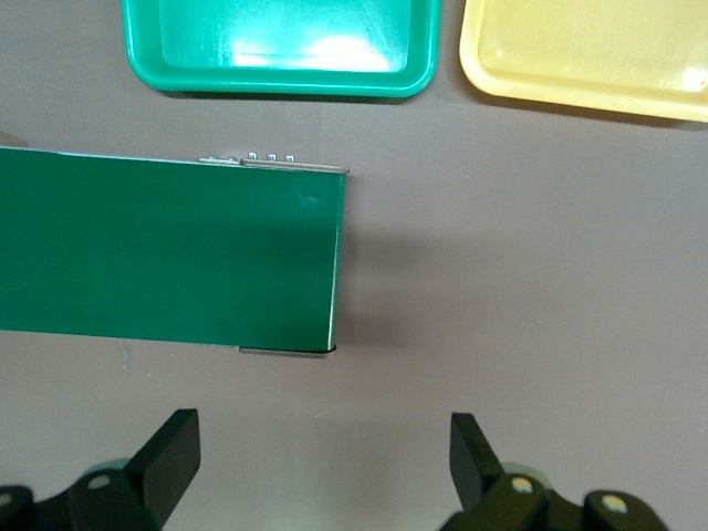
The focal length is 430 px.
(1) Which is nearer to us in this shot, point [458, 292] or point [254, 304]?
Solution: Point [254, 304]
(2) Which is nearer to us in this shot, point [60, 388] or point [158, 85]?
Solution: Point [158, 85]
(3) Which is nearer to us in this shot, point [561, 80] or point [288, 392]?
Solution: Point [561, 80]
(4) Length of the straight line joining point [281, 95] and point [158, 85]?
Solution: 10.1 centimetres
